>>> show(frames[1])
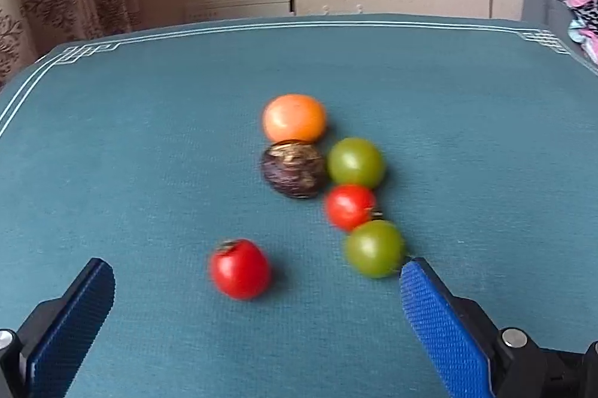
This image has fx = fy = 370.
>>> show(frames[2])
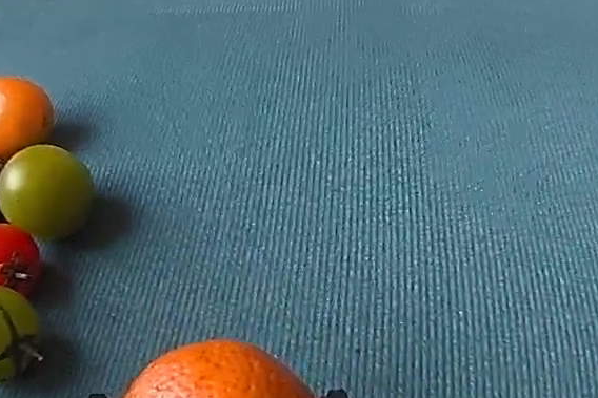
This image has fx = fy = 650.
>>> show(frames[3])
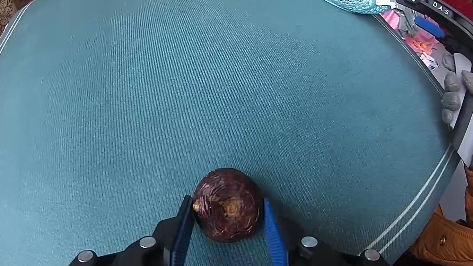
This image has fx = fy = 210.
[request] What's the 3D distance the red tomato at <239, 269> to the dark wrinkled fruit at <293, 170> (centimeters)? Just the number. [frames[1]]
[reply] 7.4
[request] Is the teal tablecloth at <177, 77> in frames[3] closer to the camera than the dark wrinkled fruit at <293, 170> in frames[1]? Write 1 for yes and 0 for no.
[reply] 1
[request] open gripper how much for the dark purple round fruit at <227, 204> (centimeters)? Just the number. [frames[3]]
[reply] 3.9
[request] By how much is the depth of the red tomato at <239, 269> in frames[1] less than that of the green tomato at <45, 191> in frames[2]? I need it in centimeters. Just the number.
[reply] 4.9
